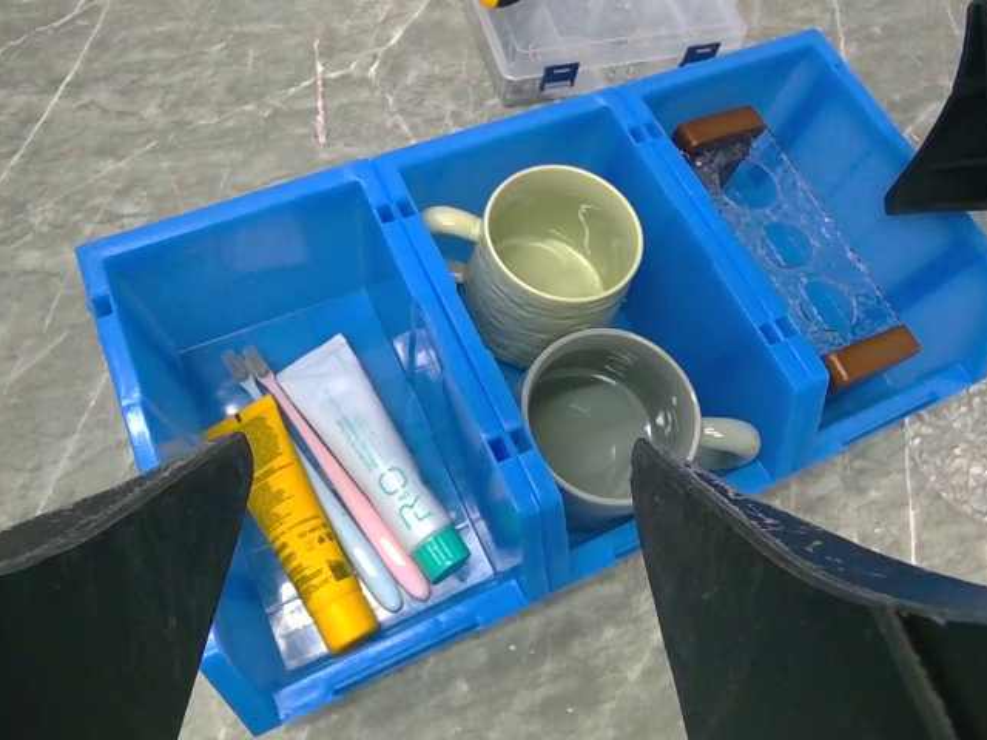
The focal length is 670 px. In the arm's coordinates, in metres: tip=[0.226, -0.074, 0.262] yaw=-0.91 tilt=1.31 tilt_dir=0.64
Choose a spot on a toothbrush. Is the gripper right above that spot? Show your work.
Toothbrush: at (247, 366)
Spot straight below the gripper: (406, 579)
Gap right in the picture ≈ -0.105 m
Gap up in the picture ≈ 0.126 m
Picture right, in the arm's axes = (cos(yaw), sin(yaw)) = (cos(-0.91), sin(-0.91)) = (0.614, -0.790)
Picture up, in the arm's axes = (-sin(yaw), cos(yaw)) = (0.790, 0.614)
Move = gap right * picture right + gap up * picture up = -0.105 * (0.614, -0.790) + 0.126 * (0.790, 0.614) = (0.035, 0.160) m
New position = tip + move = (0.226, -0.074) + (0.035, 0.160) = (0.261, 0.086) m
Distance to move = sqrt(0.035^2 + 0.160^2) = 0.164 m
Lined up (within 0.02 m)? 0.164 >= 0.02, so no
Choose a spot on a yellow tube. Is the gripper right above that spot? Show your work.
Yellow tube: at (292, 523)
Spot straight below the gripper: (406, 579)
Gap right in the picture ≈ -0.063 m
Gap up in the picture ≈ 0.026 m
Picture right, in the arm's axes = (cos(yaw), sin(yaw)) = (cos(-0.91), sin(-0.91)) = (0.614, -0.790)
Picture up, in the arm's axes = (-sin(yaw), cos(yaw)) = (0.790, 0.614)
Move = gap right * picture right + gap up * picture up = -0.063 * (0.614, -0.790) + 0.026 * (0.790, 0.614) = (-0.018, 0.066) m
New position = tip + move = (0.226, -0.074) + (-0.018, 0.066) = (0.208, -0.008) m
Distance to move = sqrt((-0.018)^2 + 0.066^2) = 0.068 m
Lined up (within 0.02 m)? 0.068 >= 0.02, so no
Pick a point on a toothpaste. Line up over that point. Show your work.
Toothpaste: at (324, 381)
Spot straight below the gripper: (406, 579)
Gap right in the picture ≈ -0.054 m
Gap up in the picture ≈ 0.110 m
Picture right, in the arm's axes = (cos(yaw), sin(yaw)) = (cos(-0.91), sin(-0.91)) = (0.614, -0.790)
Picture up, in the arm's axes = (-sin(yaw), cos(yaw)) = (0.790, 0.614)
Move = gap right * picture right + gap up * picture up = -0.054 * (0.614, -0.790) + 0.110 * (0.790, 0.614) = (0.054, 0.110) m
New position = tip + move = (0.226, -0.074) + (0.054, 0.110) = (0.280, 0.036) m
Distance to move = sqrt(0.054^2 + 0.110^2) = 0.123 m
Lined up to begin with (within 0.02 m)? 0.123 >= 0.02, so no
